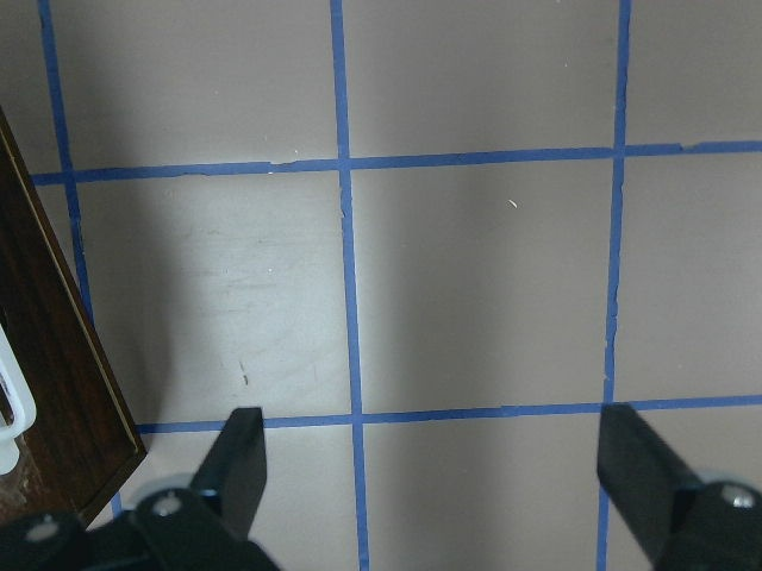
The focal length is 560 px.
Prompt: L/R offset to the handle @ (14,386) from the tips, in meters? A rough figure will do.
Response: Left: 0.25 m

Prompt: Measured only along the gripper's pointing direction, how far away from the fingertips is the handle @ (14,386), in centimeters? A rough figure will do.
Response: 17 cm

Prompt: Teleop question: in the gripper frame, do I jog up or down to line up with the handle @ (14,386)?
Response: Down

